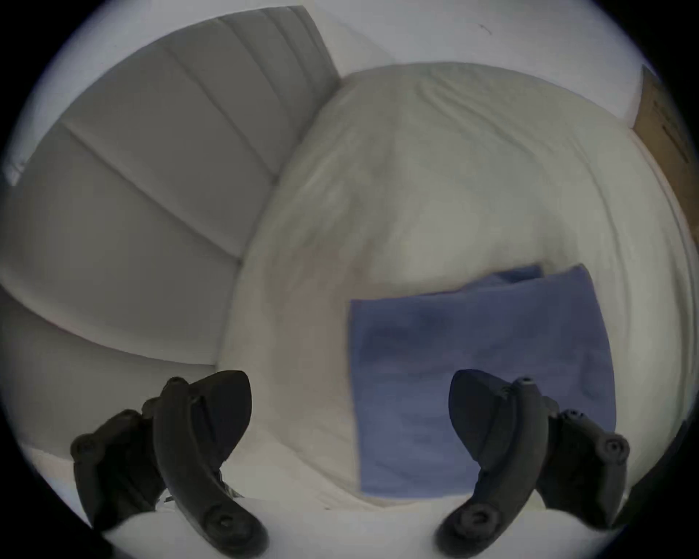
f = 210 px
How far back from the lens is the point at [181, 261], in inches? Approximately 8in
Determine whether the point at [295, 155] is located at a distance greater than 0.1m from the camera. Yes
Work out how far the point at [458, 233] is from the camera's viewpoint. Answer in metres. Approximately 0.18m
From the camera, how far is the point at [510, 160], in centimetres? Approximately 19cm
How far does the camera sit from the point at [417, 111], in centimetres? Approximately 26cm
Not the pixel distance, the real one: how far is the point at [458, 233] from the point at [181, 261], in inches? Approximately 12in
